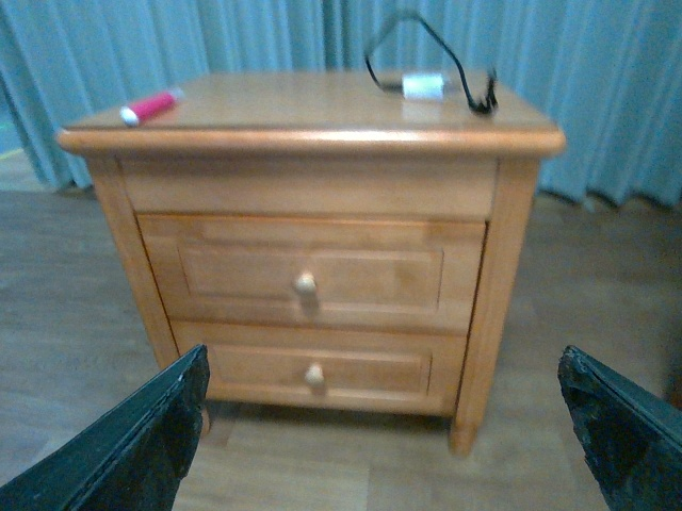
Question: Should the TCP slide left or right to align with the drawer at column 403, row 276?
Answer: right

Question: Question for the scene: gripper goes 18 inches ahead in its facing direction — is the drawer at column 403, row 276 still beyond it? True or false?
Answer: false

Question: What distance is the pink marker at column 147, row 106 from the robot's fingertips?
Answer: about 16.9 inches

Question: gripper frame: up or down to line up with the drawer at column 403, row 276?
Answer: down

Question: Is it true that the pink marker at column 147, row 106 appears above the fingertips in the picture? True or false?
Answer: true

